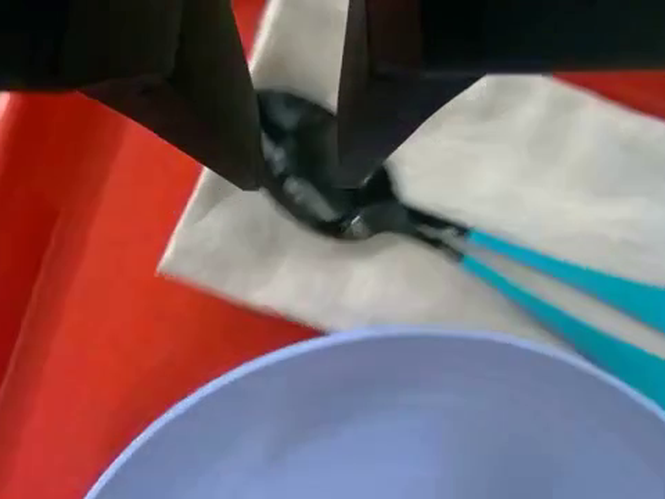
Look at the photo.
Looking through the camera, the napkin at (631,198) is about 0.167 m away.
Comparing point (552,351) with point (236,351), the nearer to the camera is point (552,351).
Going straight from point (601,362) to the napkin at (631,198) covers 0.063 m.
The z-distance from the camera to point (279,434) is 0.170 m.
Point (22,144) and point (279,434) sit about 0.142 m from each other.
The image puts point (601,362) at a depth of 0.166 m.
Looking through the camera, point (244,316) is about 0.178 m away.
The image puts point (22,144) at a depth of 0.166 m.
